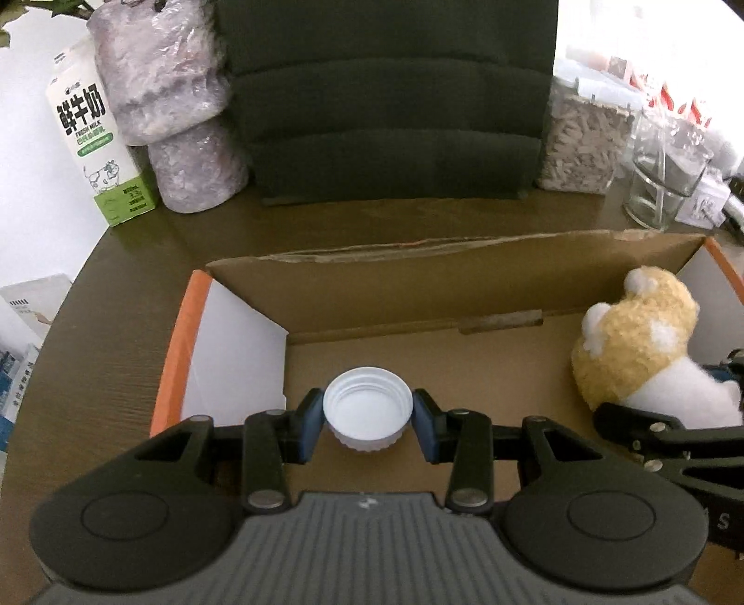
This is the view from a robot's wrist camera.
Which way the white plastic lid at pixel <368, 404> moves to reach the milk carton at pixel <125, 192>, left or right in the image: left.
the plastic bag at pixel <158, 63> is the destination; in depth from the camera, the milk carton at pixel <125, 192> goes closer
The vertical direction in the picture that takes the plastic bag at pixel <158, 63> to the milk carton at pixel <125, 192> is down.
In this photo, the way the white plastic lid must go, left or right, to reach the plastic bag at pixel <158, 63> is left.
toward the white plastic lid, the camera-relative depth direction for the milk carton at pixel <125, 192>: closer
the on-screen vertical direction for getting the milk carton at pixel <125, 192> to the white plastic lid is down
